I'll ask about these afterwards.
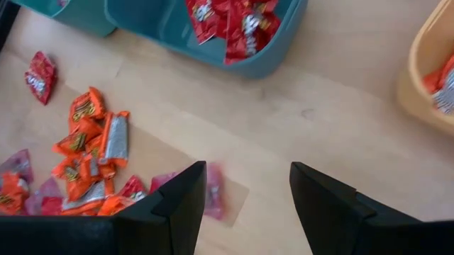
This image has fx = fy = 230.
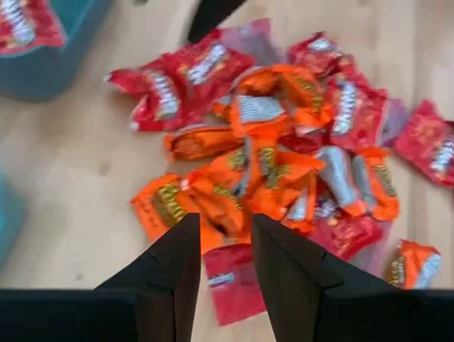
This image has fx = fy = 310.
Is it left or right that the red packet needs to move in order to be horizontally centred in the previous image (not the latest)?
Right.
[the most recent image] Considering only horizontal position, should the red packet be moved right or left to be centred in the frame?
Right.
